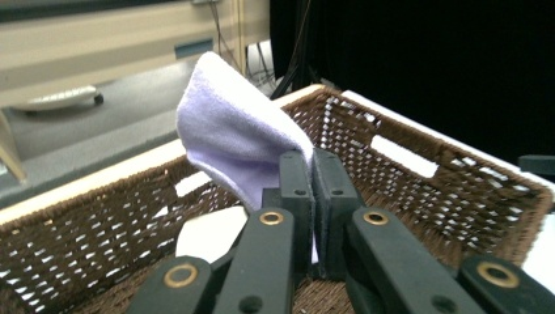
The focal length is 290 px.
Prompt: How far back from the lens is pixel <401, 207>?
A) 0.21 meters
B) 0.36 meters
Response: B)

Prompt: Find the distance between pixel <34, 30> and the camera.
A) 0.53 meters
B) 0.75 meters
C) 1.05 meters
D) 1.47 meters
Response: C)

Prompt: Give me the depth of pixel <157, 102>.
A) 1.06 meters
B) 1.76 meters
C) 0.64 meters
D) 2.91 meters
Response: B)

